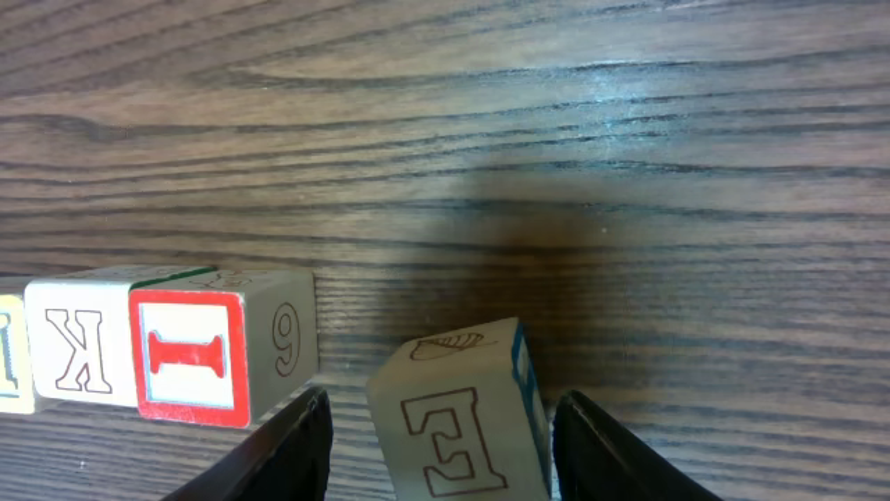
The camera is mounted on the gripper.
- Along the approach vector, what's the offset from the TCP to the pale block at (224, 322), in inches? Just the number.
= 0.3
- Along the approach vector, what's the offset from the TCP to the whitish block at (78, 301), in inches? Just the number.
= 0.6
- If the gripper were to line up with the pale block at (224, 322), would it shift left or right?
= left
- For a straight-on approach to the whitish block at (78, 301), what lateral and vertical repositioning does the gripper need first, in inches? Just the number. Count right and down as positive.
= (-3.3, -0.7)
- How far is the pale block at (224, 322) from the tool's pointing line, up or down, in the wrist camera image, in inches? Just the number. Count down as positive.
= -0.7
